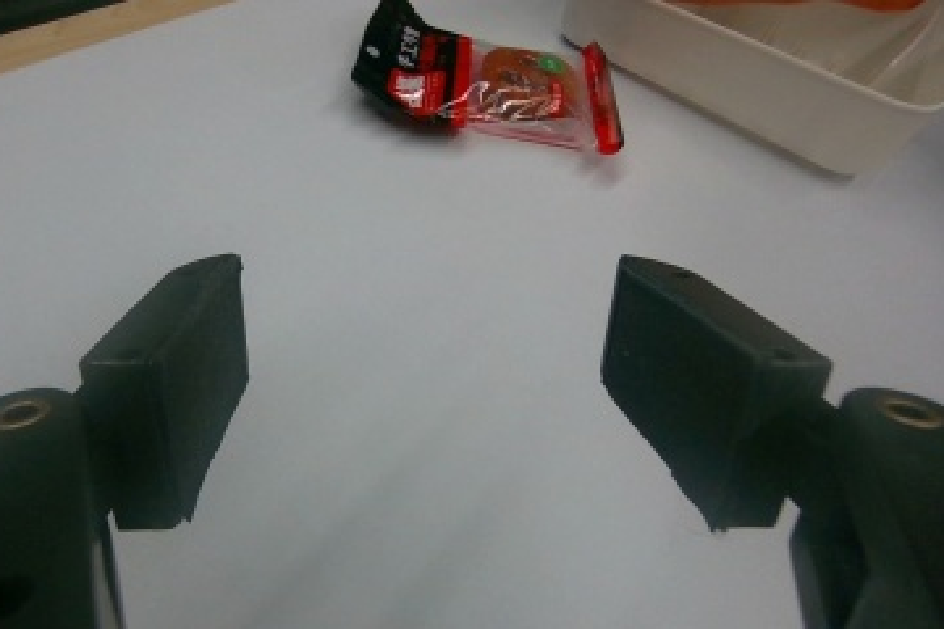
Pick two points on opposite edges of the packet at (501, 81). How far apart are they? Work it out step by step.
Physical size: about 14.9 cm
Edge pixels: (360, 50), (616, 108)
Size in pixels = sqrt((616 - 360)^2 + (108 - 50)^2) = 262 px
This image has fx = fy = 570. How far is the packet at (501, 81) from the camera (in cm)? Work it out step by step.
Distance from the camera = focal length * physical size / size in pixels = 570 * 14.9 / 262 = 32.4 cm
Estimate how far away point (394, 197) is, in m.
0.282
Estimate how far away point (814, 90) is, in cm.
30.8
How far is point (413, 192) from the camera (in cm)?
28.6
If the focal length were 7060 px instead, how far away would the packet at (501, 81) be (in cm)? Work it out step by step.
Distance from the camera = focal length * physical size / size in pixels = 7060 * 14.9 / 262 = 401.5 cm
